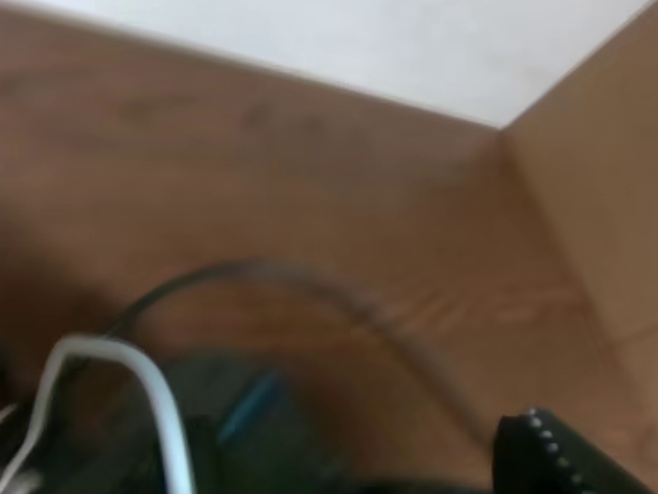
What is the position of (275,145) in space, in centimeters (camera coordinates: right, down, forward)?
(-5.7, -11.1, 64.2)

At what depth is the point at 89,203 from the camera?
47.1cm

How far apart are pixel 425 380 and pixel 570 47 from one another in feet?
1.916

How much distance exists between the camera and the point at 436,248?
725 mm

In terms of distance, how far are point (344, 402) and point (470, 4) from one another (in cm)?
50.7

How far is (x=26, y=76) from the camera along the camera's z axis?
495 mm

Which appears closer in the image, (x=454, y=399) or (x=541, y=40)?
(x=454, y=399)

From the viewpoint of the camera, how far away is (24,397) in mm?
377

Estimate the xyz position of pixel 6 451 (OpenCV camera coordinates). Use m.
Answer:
(-0.144, 0.091, 0.269)

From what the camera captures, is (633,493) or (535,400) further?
(535,400)

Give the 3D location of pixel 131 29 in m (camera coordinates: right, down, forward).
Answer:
(-0.198, -0.219, 0.593)

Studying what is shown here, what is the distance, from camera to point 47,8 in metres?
0.542

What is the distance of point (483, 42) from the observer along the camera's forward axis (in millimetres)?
790

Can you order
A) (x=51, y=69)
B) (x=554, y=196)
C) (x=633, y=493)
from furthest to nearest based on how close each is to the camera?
1. (x=554, y=196)
2. (x=51, y=69)
3. (x=633, y=493)

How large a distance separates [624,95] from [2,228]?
831 millimetres

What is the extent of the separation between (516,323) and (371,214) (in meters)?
0.244

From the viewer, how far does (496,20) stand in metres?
0.759

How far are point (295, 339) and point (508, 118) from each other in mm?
657

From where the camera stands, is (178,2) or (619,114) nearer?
(178,2)

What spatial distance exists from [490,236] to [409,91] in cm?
23.8

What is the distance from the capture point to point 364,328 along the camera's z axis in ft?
1.915

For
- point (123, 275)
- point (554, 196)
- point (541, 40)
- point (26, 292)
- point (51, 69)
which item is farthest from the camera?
point (554, 196)

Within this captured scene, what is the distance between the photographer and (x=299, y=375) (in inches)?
20.02
